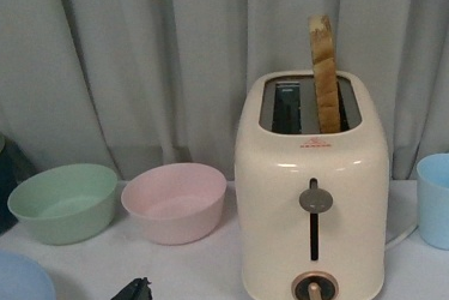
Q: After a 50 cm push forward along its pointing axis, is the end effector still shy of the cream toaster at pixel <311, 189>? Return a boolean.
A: false
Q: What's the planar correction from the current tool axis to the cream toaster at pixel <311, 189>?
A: right by 1.0 cm / down by 11.9 cm
